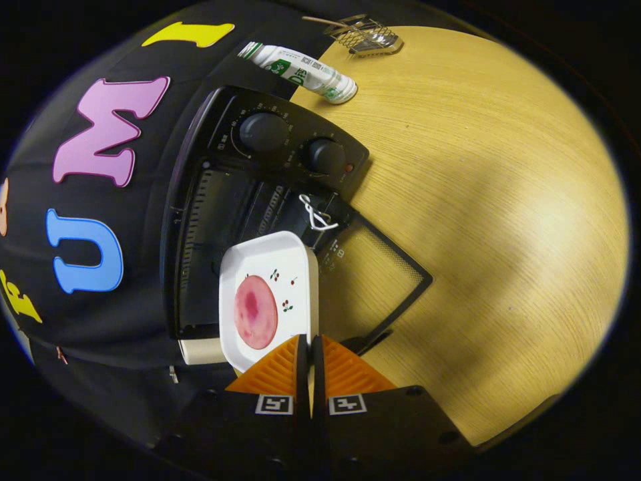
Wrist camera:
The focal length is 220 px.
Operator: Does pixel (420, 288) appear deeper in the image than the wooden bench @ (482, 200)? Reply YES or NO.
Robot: YES
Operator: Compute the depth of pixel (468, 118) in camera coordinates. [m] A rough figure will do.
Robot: 0.15
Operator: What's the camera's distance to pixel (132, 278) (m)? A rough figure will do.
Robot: 0.52
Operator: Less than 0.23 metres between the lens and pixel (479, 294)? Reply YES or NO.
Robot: YES
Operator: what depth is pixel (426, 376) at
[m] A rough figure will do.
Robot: 0.17
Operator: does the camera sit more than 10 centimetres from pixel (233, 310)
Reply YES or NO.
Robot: YES
